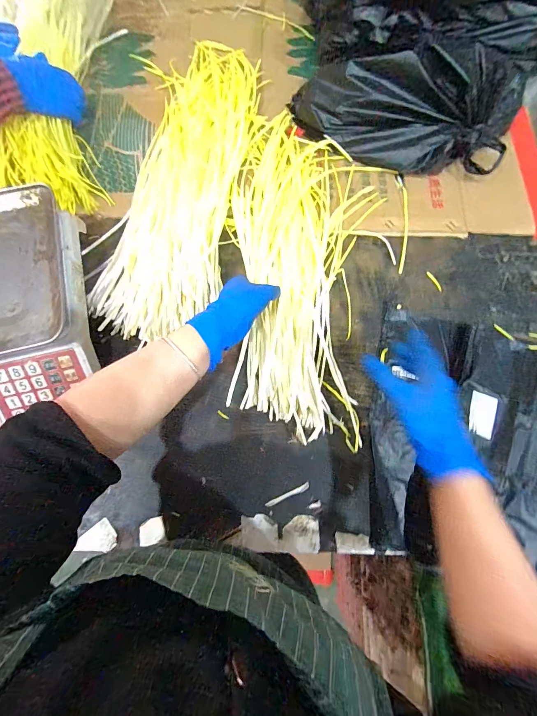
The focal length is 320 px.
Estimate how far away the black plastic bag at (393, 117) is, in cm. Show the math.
Edge pixels: (289, 108), (520, 108)
Actual size: about 39.2 cm
Size in pixels = 520 - 289 = 231 px
Depth = focal length * actual size / size in pixels = 320 * 39.2 / 231 = 54.3 cm
